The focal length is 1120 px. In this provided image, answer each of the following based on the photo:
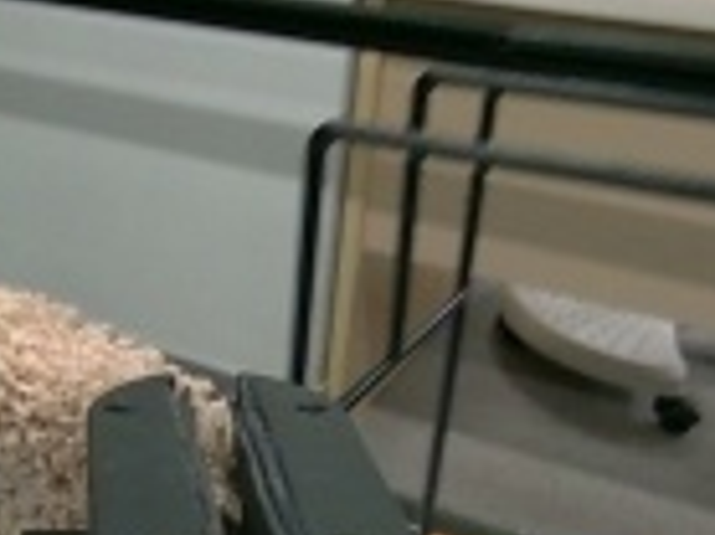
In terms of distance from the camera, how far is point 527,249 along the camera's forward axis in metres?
1.547

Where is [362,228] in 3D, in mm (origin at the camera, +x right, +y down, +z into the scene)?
(0, -52, 1616)

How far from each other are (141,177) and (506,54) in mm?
738

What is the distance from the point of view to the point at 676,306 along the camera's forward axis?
4.903ft

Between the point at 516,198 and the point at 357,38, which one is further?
the point at 516,198

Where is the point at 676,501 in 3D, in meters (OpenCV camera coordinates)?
(0.443, 0.338, 1.701)

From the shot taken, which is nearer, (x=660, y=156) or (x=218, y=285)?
(x=660, y=156)

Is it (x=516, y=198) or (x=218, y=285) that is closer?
(x=516, y=198)

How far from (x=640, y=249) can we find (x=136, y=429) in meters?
1.431

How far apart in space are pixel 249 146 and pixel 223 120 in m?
0.052

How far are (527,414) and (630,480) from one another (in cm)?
21.7

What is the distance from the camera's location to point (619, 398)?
1.970 metres

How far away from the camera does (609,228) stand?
149.2 centimetres

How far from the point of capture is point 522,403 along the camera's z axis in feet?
6.300

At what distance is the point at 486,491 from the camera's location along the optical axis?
168.2 centimetres

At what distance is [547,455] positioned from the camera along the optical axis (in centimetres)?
178.4

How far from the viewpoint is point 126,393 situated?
112 mm

